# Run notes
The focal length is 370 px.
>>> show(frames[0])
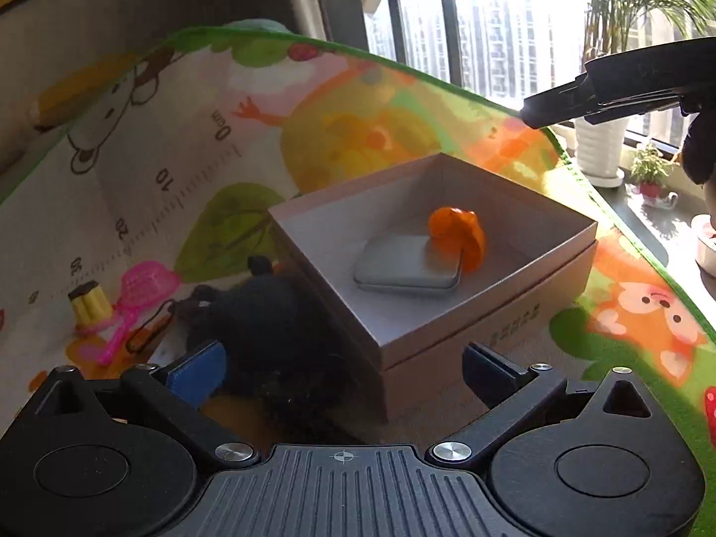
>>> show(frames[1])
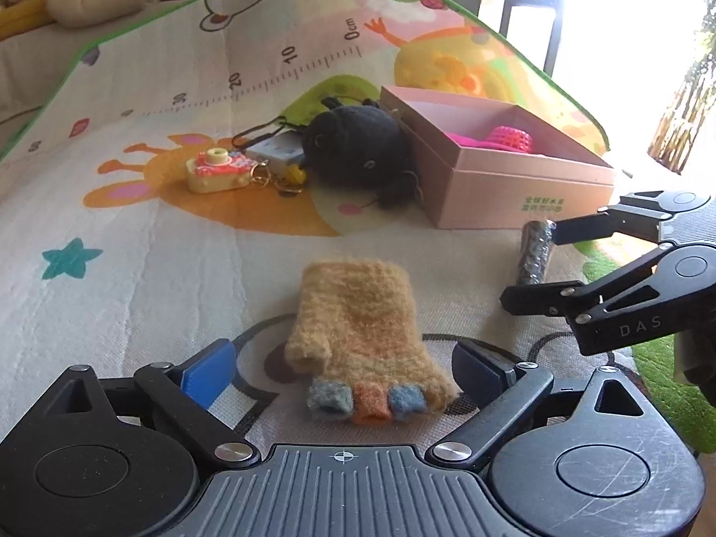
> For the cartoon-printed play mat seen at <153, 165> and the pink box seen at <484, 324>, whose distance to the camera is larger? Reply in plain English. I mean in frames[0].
The cartoon-printed play mat sits farther back.
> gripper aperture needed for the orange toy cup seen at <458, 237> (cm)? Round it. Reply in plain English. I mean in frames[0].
I'd say 4 centimetres.
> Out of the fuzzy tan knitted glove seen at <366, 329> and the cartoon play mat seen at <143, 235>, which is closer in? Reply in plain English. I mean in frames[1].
The fuzzy tan knitted glove is in front.
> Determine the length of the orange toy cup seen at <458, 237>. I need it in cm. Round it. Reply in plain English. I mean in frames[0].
6 centimetres.
